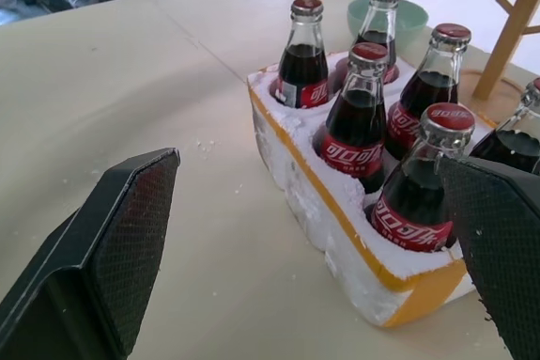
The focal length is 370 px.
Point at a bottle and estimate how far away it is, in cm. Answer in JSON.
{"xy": [409, 215], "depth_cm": 23.2}
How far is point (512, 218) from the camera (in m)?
0.071
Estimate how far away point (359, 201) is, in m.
0.271
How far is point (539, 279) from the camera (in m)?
0.065
